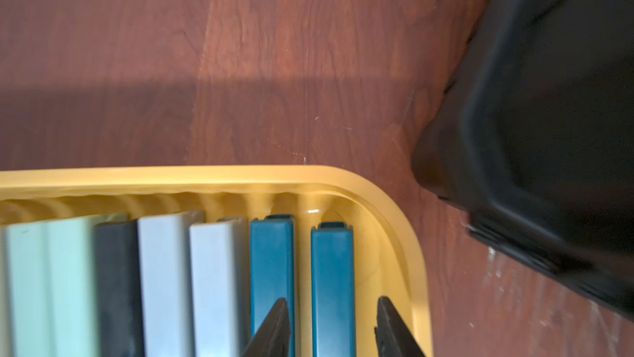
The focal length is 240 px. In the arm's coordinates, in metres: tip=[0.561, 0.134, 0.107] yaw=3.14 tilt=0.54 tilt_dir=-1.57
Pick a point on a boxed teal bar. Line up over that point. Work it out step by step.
Boxed teal bar: at (333, 237)
Where the gripper would land: (338, 270)
Offset right in the picture ≈ -0.003 m
Offset up in the picture ≈ 0.018 m
Picture right, in the arm's axes = (cos(yaw), sin(yaw)) = (cos(3.14), sin(3.14)) = (-1.000, 0.002)
Picture up, in the arm's axes = (-sin(yaw), cos(yaw)) = (-0.002, -1.000)
Move = offset right · picture right + offset up · picture up = -0.003 · (-1.000, 0.002) + 0.018 · (-0.002, -1.000) = (0.003, -0.018) m
Target = tip + move = (0.561, 0.134) + (0.003, -0.018) = (0.564, 0.116) m
Distance to move = √(0.003² + (-0.018)²) = 0.018 m
Lined up already (within 0.02 m)? 0.018 < 0.02, so yes
